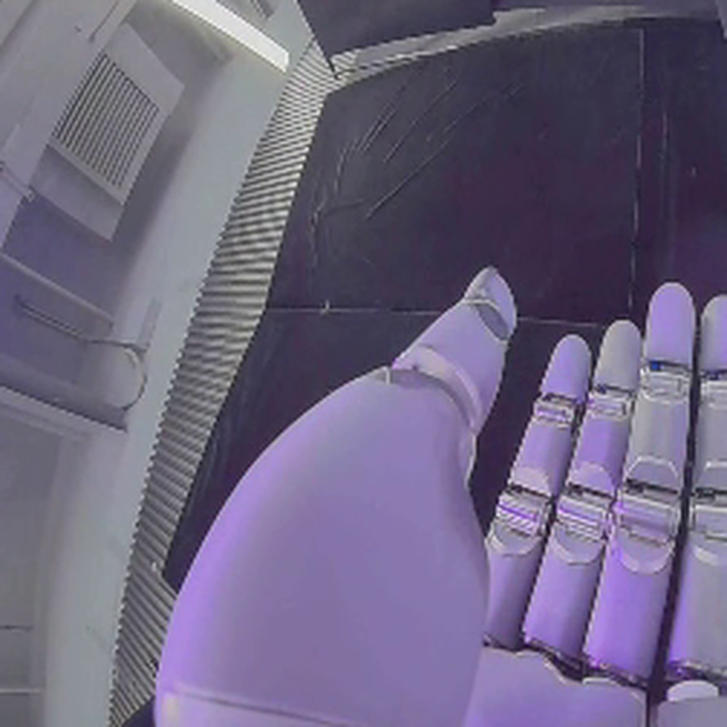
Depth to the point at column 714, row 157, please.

52.0cm

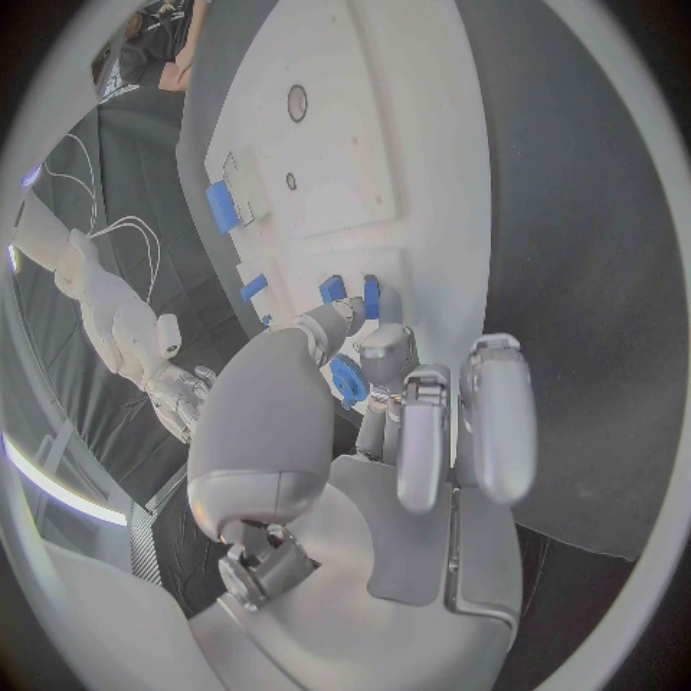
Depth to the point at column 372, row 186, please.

9.5cm

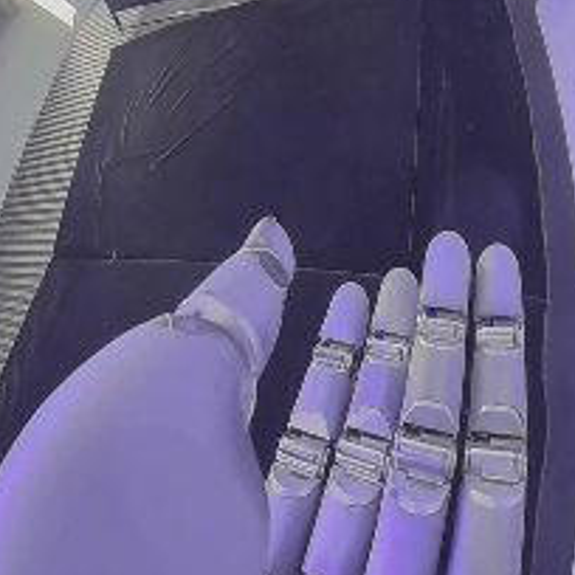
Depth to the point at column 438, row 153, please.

74.2cm

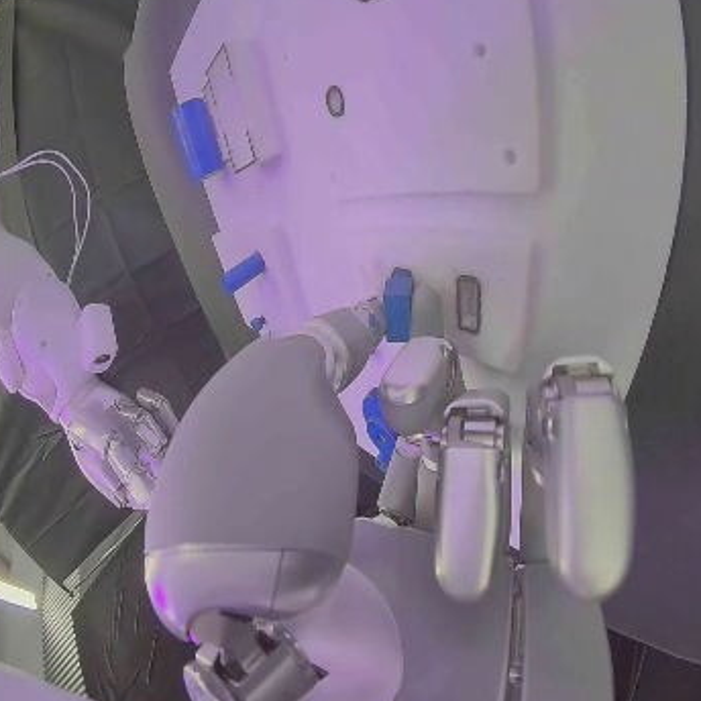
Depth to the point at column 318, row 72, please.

10.9cm

